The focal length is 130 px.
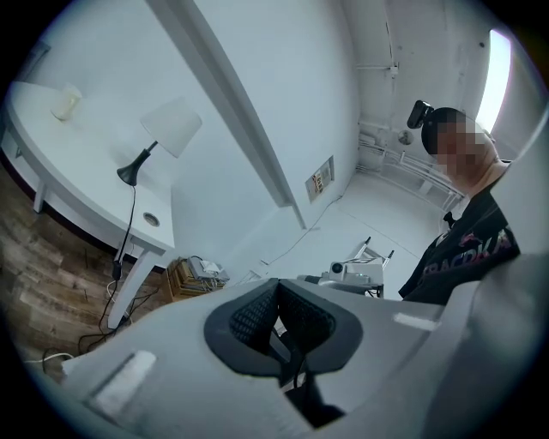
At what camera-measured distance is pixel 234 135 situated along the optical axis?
79.3 cm

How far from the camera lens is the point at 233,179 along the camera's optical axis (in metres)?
0.968

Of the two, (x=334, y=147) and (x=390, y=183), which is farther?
(x=390, y=183)

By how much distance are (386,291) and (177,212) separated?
7.634 ft

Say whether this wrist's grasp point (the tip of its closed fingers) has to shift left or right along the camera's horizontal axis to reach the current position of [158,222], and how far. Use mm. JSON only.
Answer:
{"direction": "left", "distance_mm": 412}

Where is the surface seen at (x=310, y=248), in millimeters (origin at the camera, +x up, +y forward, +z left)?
(-466, 1818, -495)

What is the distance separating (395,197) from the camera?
5.659 ft

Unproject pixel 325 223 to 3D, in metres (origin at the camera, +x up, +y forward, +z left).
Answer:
(-0.113, 1.943, -0.770)

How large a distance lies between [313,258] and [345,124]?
179.6 cm

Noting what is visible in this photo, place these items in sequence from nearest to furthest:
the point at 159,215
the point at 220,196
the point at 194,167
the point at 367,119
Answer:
1. the point at 159,215
2. the point at 194,167
3. the point at 220,196
4. the point at 367,119

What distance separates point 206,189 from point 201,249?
563 millimetres

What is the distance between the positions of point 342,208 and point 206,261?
201.9 centimetres

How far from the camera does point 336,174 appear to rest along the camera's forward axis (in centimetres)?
170.9

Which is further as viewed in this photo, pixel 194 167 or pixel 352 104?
pixel 352 104

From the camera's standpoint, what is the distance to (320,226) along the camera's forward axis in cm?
194.0

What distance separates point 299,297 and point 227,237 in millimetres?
1243

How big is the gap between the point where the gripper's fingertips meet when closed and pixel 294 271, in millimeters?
1778

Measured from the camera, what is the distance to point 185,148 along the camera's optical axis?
0.644 m

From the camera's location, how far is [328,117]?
1.052m

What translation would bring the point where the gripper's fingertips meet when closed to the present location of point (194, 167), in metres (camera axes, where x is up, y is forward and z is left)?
(0.370, 0.628, 0.539)

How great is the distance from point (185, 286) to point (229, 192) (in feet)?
2.700

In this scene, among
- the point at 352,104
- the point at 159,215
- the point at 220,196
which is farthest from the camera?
the point at 352,104

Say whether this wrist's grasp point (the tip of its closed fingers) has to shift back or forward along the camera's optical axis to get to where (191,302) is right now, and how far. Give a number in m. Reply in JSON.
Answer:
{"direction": "back", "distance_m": 0.046}

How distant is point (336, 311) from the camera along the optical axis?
0.058m

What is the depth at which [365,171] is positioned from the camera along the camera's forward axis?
205.2 centimetres

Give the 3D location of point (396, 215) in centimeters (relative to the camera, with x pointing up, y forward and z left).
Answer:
(0.7, 160.4, -189.1)

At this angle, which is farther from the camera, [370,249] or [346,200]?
[346,200]
